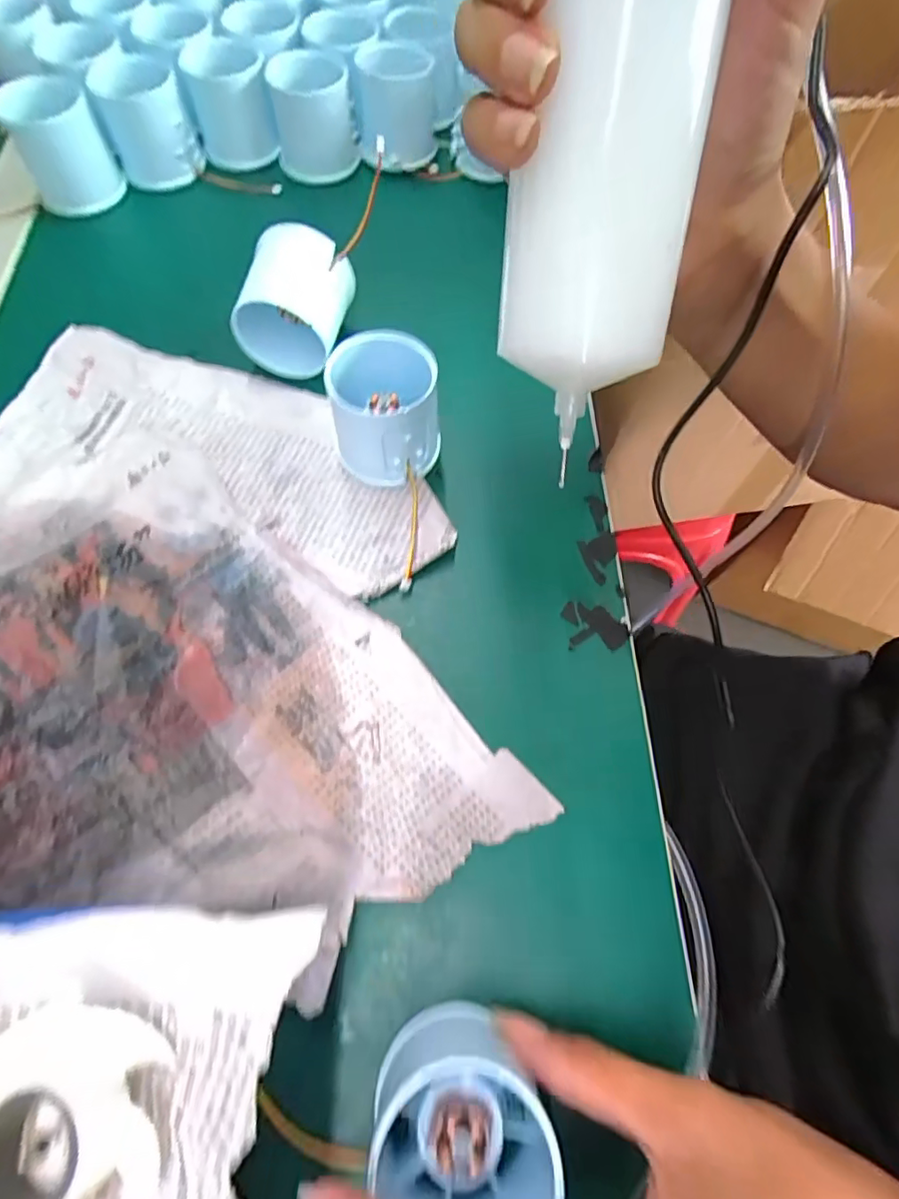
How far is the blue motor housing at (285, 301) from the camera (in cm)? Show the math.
Endpoints: (321, 232), (264, 371)
Real size: about 8.2 cm
Size in the image = sqrt((321 - 264)^2 + (371 - 232)^2) = 150 px
Focal length: about 560 px
Distance = focal length * real size / size in the image = 560 * 8.2 / 150 = 30.6 cm
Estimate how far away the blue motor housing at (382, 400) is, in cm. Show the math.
Endpoints: (382, 330), (382, 488)
Real size: about 7.8 cm
Size in the image = 488 - 330 = 158 px
Distance = focal length * real size / size in the image = 560 * 7.8 / 158 = 27.6 cm
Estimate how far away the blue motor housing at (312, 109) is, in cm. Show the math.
Endpoints: (301, 48), (325, 185)
Real size: about 9.5 cm
Size in the image = sqrt((325 - 301)^2 + (185 - 48)^2) = 139 px
Distance = focal length * real size / size in the image = 560 * 9.5 / 139 = 38.3 cm
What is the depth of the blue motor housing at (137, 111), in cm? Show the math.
Endpoints: (117, 47), (169, 192)
Real size: about 10.3 cm
Size in the image = sqrt((169 - 117)^2 + (192 - 47)^2) = 154 px
Distance = focal length * real size / size in the image = 560 * 10.3 / 154 = 37.5 cm
